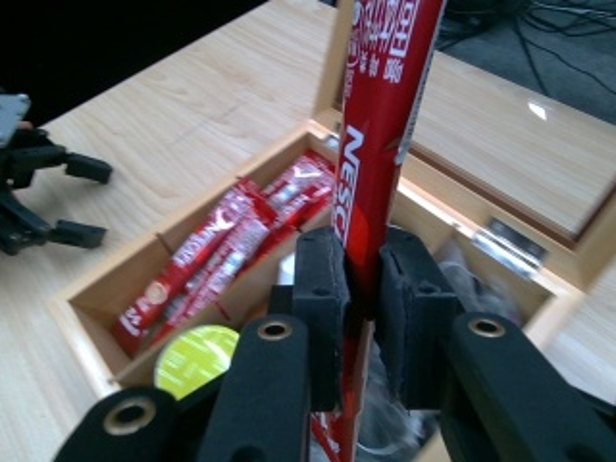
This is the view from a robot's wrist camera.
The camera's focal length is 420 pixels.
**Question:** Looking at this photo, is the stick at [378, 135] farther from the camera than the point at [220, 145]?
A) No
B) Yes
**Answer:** A

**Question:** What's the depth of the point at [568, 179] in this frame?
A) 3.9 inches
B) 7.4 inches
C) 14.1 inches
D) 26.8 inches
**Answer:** C

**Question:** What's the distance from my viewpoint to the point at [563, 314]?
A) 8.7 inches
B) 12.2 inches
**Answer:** A

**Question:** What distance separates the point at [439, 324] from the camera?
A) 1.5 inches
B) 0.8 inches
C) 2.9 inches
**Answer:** C

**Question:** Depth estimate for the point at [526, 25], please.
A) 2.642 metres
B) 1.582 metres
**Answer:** B

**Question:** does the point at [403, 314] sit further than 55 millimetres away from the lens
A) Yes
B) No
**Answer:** A

